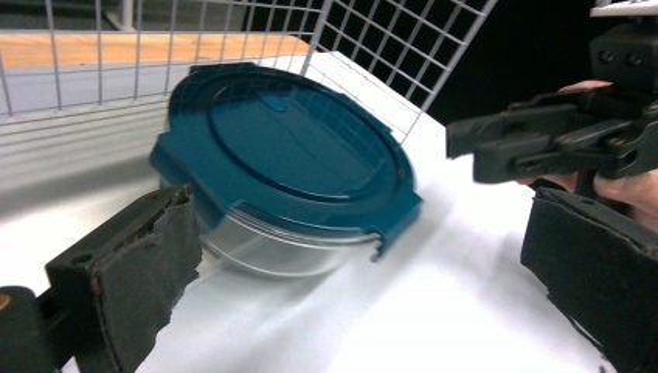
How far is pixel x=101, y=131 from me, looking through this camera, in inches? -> Approximately 9.0 inches.
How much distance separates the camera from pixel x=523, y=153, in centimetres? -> 18.4 centimetres.
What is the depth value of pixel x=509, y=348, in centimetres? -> Its depth is about 25.1 centimetres.
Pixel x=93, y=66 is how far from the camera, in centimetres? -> The depth is 28.6 centimetres.
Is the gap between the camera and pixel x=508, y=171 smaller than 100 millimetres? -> No.
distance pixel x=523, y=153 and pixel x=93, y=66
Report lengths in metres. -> The distance is about 0.336 metres.
